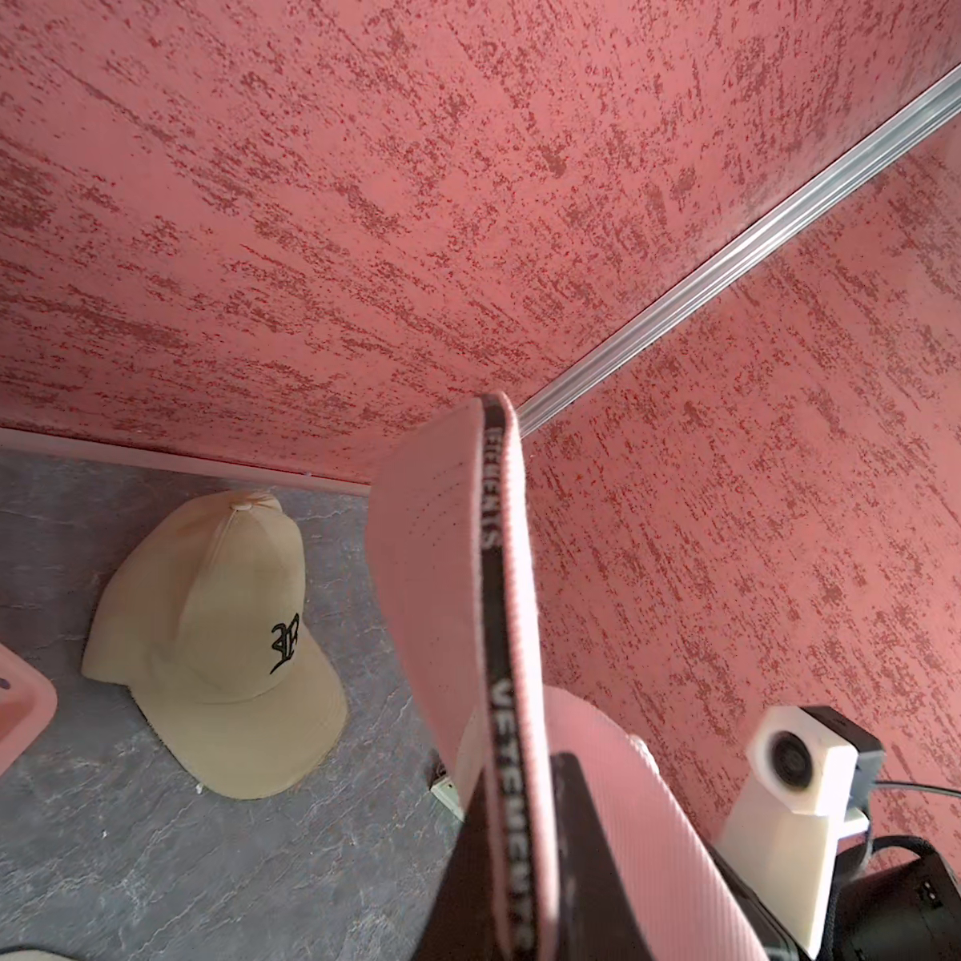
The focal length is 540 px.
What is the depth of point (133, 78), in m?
0.300
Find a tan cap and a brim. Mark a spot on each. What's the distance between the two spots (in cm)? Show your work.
Tan cap: pixel (201, 635), depth ≈ 41.2 cm
Brim: pixel (249, 745), depth ≈ 44.5 cm
Difference across the image ≈ 9.6 cm
Depth difference = 44.5 - 41.2 = 3.3 cm
Distance = √(difference across the image² + depth difference²) = √(9.6² + 3.3²) = 10.2 cm
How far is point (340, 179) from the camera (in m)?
0.405
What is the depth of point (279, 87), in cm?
33.6
